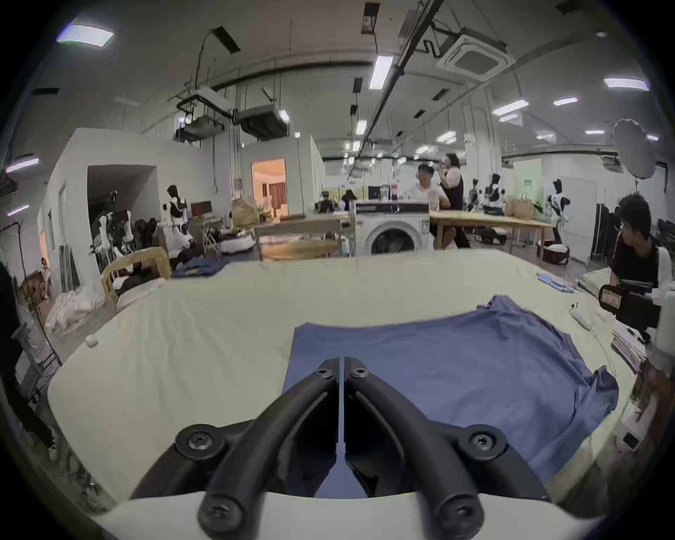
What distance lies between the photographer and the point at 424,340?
37.6 centimetres

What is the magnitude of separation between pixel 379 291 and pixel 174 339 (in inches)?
24.28

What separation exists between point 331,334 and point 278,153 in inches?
257.31

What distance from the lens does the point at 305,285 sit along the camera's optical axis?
70.8 centimetres

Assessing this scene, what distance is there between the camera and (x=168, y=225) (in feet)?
8.639

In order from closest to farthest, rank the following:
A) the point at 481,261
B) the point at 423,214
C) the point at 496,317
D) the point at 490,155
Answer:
1. the point at 496,317
2. the point at 481,261
3. the point at 423,214
4. the point at 490,155

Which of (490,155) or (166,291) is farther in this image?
(490,155)

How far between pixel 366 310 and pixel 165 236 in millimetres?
4999

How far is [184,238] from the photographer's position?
2875mm

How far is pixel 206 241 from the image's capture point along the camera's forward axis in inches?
151.87

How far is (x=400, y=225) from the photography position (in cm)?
141.7

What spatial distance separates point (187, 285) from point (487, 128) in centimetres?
796.6

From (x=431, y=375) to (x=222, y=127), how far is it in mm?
6747

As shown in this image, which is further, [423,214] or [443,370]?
[423,214]

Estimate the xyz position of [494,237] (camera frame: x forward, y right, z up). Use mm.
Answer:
(3261, 3212, 681)

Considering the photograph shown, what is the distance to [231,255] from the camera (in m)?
3.570

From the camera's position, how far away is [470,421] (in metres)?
0.193

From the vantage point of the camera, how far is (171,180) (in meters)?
3.429

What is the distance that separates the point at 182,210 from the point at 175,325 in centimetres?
352.0

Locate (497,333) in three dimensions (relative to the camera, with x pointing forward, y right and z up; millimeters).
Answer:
(349, 365, -144)

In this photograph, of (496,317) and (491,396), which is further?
(496,317)

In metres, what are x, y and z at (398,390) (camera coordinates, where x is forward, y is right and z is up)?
(0.277, 0.098, -0.193)

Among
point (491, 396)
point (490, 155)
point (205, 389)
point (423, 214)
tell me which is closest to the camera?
point (491, 396)
